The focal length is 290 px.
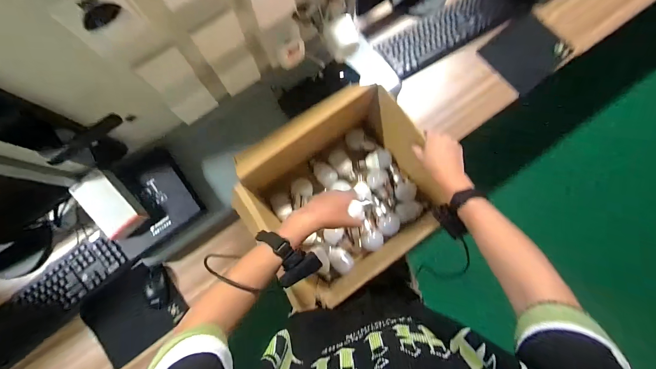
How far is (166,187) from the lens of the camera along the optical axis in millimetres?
730

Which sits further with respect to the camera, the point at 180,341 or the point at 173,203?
the point at 173,203

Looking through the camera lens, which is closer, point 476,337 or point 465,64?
point 476,337

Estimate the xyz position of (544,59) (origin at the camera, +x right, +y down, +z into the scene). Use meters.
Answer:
(0.737, -0.424, 0.995)

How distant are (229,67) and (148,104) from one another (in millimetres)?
192

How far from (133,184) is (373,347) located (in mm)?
687

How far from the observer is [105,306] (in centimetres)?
80.8

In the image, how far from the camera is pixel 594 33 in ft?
3.315

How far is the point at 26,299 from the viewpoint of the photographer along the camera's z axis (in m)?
0.792

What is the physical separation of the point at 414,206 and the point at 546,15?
2.890 ft

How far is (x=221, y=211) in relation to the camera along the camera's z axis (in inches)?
31.98

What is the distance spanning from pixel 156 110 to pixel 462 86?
85.5cm

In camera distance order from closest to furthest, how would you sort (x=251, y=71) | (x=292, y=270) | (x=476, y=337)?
(x=476, y=337) < (x=292, y=270) < (x=251, y=71)

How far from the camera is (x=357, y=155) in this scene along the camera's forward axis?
0.820 metres

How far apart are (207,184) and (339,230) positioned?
379 mm

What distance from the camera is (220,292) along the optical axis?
44.2 centimetres

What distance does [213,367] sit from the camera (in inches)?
14.13

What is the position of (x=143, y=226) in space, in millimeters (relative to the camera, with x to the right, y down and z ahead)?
(-457, 103, 724)

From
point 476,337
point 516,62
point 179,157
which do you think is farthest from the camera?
point 516,62

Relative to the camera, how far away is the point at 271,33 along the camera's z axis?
1.967ft

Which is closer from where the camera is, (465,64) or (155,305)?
(155,305)

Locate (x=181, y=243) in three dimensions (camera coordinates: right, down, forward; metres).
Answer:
(-0.398, 0.159, 0.792)

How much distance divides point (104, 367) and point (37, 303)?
0.827ft
